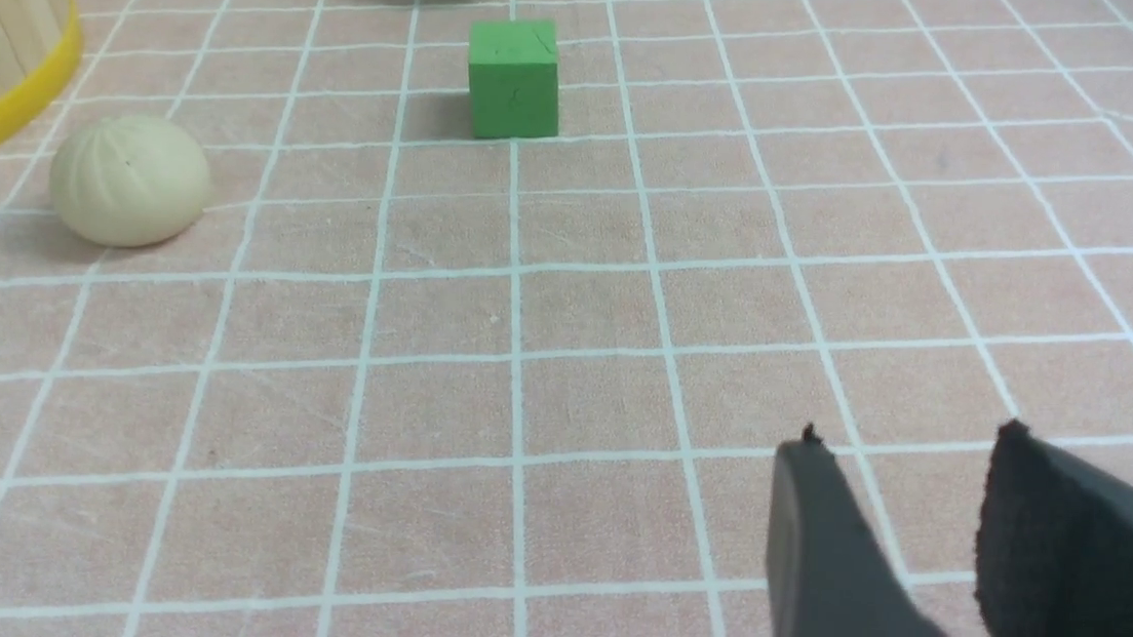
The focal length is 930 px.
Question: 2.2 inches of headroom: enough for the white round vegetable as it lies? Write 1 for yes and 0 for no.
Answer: 1

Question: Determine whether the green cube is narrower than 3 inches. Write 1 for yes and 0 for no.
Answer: 1

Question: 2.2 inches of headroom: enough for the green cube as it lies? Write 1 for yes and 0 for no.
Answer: 1

